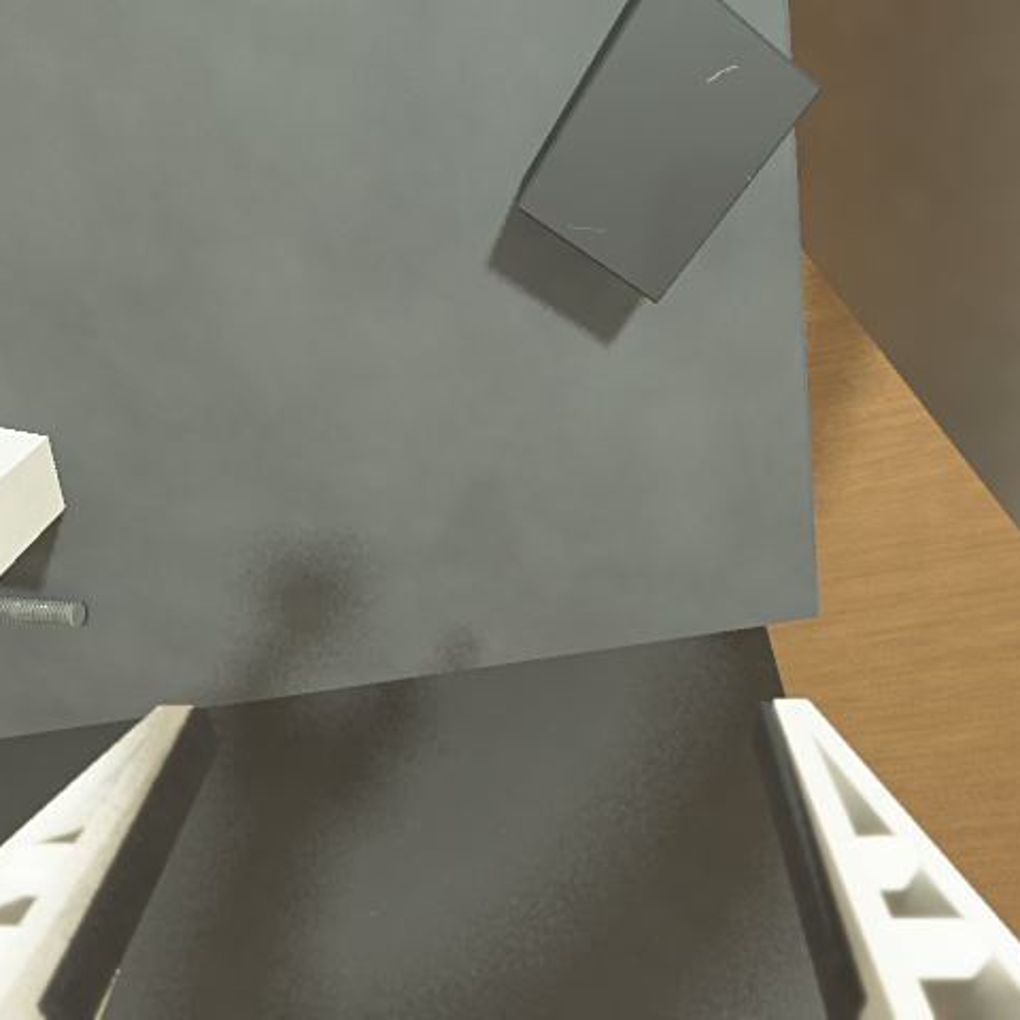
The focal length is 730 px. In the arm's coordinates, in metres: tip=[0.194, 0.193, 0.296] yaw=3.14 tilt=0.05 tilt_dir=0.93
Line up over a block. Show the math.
Block: at (664, 137)
Going straight down, the gripper lands at: (546, 248)
Offset right in the image ≈ 0.035 m
Offset up in the image ≈ 0.041 m
Image right, in the arm's axes = (cos(yaw), sin(yaw)) = (cos(3.14), sin(3.14)) = (-1.000, 0.002)
Image up, in the arm's axes = (-sin(yaw), cos(yaw)) = (-0.002, -1.000)
Move = offset right × image right + offset up × image up = 0.035 × (-1.000, 0.002) + 0.041 × (-0.002, -1.000) = (-0.035, -0.041) m
Target = tip + move = (0.194, 0.193) + (-0.035, -0.041) = (0.159, 0.152) m
Length of the move = √((-0.035)² + (-0.041)²) = 0.054 m
Already lined up (within 0.02 m)? 0.054 ≥ 0.02, so no
